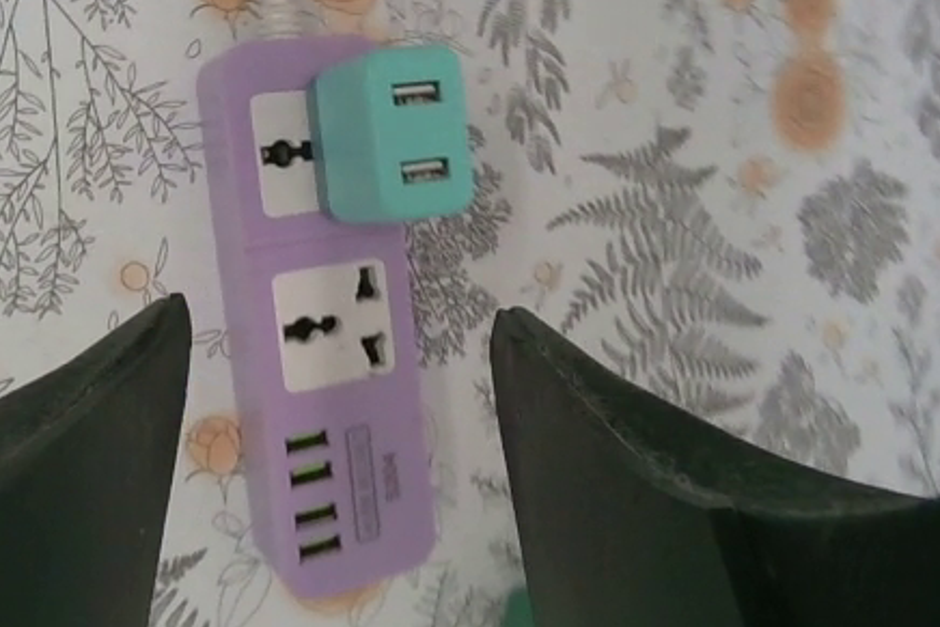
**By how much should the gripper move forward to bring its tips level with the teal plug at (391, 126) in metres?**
0.060 m

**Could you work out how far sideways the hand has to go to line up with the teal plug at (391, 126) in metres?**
right: 0.011 m

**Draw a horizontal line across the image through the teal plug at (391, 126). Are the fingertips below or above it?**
below

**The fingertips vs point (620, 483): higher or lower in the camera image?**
higher

